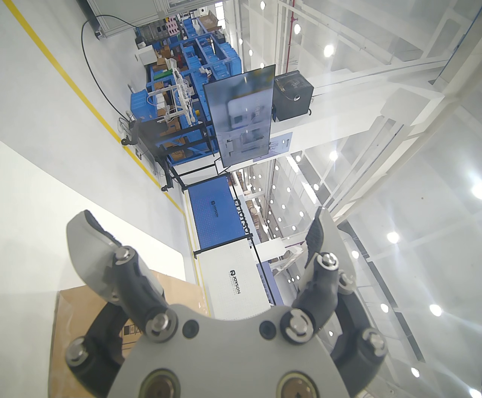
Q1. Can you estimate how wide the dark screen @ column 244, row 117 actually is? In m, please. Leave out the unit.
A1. 0.802

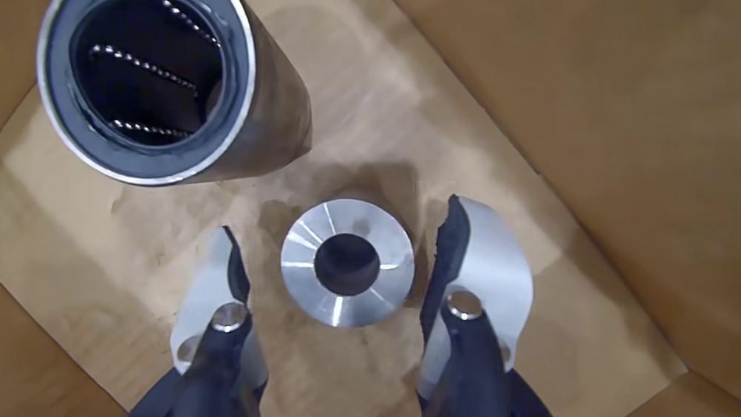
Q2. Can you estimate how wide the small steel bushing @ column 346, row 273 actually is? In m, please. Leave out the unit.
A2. 0.037

